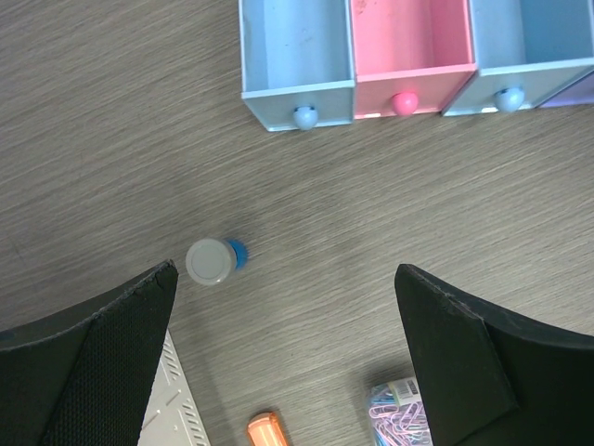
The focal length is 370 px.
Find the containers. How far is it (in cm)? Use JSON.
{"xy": [299, 91], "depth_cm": 23.1}
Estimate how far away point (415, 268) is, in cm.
13.7
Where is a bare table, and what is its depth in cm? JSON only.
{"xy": [111, 139], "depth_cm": 32.4}
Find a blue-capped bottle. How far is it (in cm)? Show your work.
Position in the image: (215, 260)
Edges: (217, 239), (217, 282)
Size in pixels = 282 - 239 = 43 px
Physical size ≈ 2.9 cm
Depth = focal length × physical size / size in pixels = 370 × 2.9 / 43 = 25.0 cm
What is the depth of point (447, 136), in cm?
29.8
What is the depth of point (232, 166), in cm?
31.3
